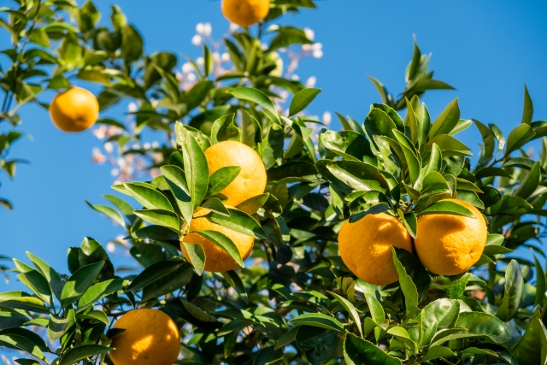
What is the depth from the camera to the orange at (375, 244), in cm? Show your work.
Edges: (338, 249), (412, 249)
Actual size across the view ≈ 7.8 cm
Apparent size = 412 - 338 = 74 px
Focal length ≈ 1430 px
Distance = focal length · actual size / apparent size = 1430 · 7.8 / 74 = 150.7 cm
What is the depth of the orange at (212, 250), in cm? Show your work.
Edges: (190, 221), (248, 256)
Actual size across the view ≈ 7.2 cm
Apparent size = √((248 - 190)² + (256 - 221)²) = 68 px
Distance = focal length · actual size / apparent size = 1430 · 7.2 / 68 = 151.4 cm
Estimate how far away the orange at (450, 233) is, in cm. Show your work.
Edges: (450, 198), (450, 275)
Actual size across the view ≈ 8.1 cm
Apparent size = 275 - 198 = 77 px
Distance = focal length · actual size / apparent size = 1430 · 8.1 / 77 = 150.4 cm
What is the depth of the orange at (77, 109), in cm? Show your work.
Edges: (49, 109), (99, 109)
Actual size across the view ≈ 7.1 cm
Apparent size = 99 - 49 = 50 px
Distance = focal length · actual size / apparent size = 1430 · 7.1 / 50 = 203.1 cm
